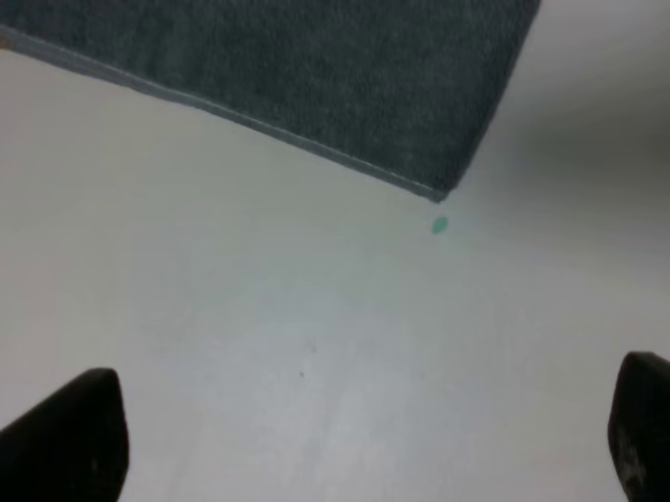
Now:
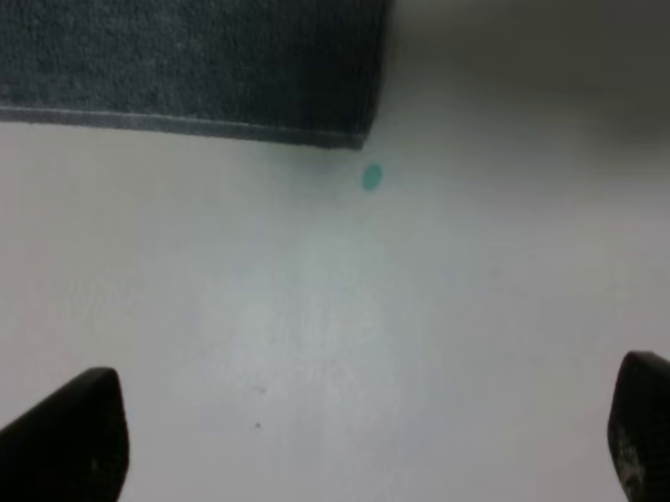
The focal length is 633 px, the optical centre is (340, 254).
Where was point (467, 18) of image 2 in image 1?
[535, 142]
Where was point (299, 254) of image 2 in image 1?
[373, 260]
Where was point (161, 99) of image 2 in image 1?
[323, 131]
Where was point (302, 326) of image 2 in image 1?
[356, 311]
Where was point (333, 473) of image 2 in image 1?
[340, 426]
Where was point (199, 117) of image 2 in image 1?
[342, 149]
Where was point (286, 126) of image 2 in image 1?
[395, 172]
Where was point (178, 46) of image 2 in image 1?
[347, 102]
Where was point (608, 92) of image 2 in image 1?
[614, 218]
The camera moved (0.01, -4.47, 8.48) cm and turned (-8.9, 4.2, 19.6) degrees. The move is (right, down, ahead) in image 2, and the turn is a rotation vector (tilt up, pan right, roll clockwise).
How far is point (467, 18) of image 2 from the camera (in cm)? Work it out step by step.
Same point in image 1: (535, 142)
Lens distortion: small
Corrected for the turn = (535, 142) rotated by (8.9, -4.2, -19.6) degrees = (427, -12)
Parallax in x = 427 - 467 = -40 px
Pixels from centre = 427 - 340 = 87 px
Depth = (focal length * move right - pixels from centre * move ahead) / parallax = (633 * 0.01 - 87 * 8.48) / (-40) = (6.33 - 737.76) / (-40) = -731.43 / (-40) = 18.3 cm
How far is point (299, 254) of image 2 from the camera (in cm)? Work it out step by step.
Same point in image 1: (373, 260)
Lens distortion: small
Corrected for the turn = (373, 260) rotated by (8.9, -4.2, -19.6) degrees = (311, 159)
Parallax in y = 159 - 254 = -95 px
Pixels from centre = 159 - 254 = -95 px
Depth = (focal length * move down - pixels from centre * move ahead) / parallax = (633 * (-4.47) - (-95) * 8.48) / (-95) = (-2829.51 - (-805.6)) / (-95) = -2023.91 / (-95) = 21.3 cm
